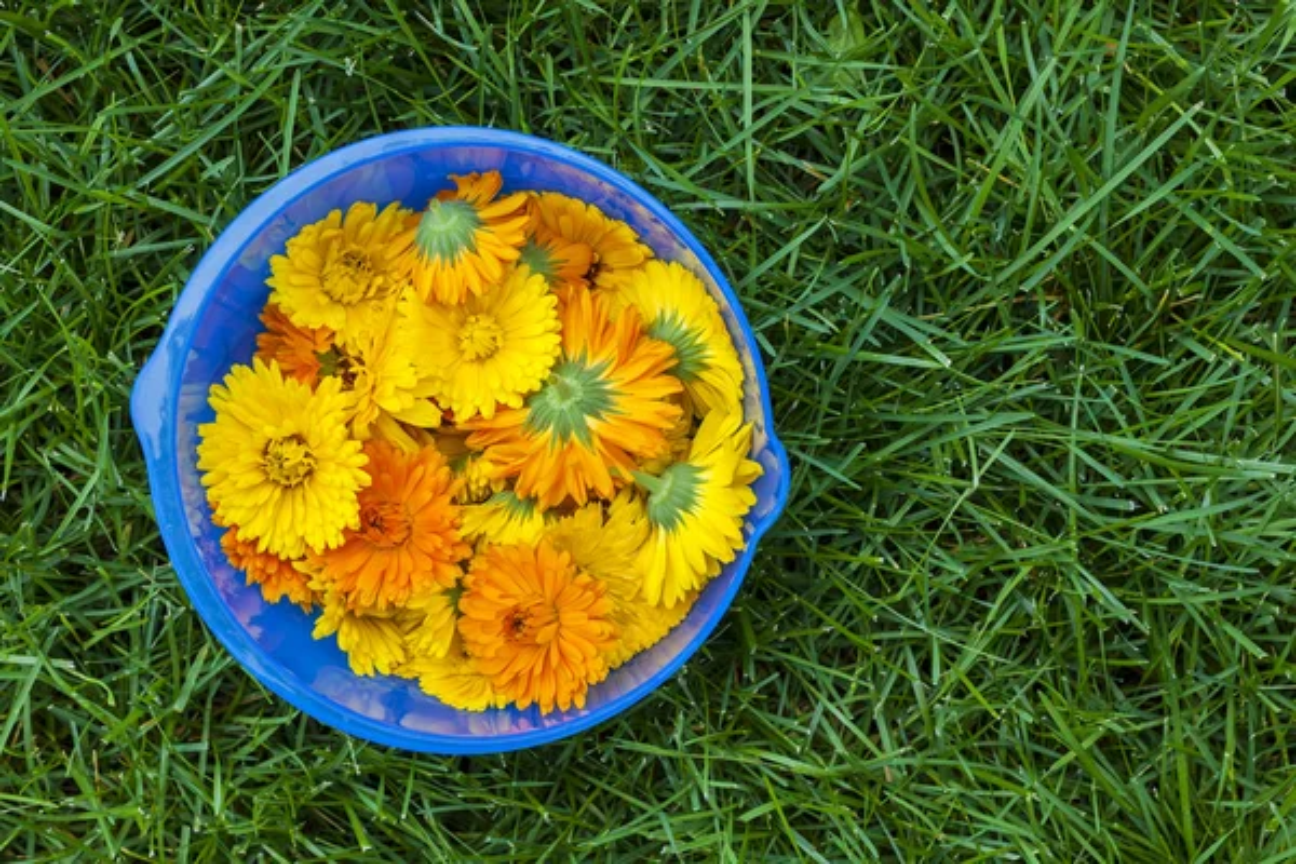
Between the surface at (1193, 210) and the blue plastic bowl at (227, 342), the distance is 342 millimetres.
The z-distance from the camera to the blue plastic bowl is 615 millimetres.
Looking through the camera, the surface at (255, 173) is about 657 millimetres away.
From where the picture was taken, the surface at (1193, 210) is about 660 millimetres away.
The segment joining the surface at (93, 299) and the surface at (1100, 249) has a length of 356 millimetres.
